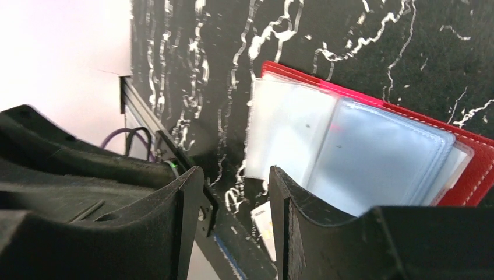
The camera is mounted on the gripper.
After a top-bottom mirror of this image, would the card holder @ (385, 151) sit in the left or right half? right
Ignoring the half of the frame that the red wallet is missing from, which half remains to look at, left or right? right
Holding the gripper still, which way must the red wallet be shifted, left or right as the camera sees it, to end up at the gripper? left
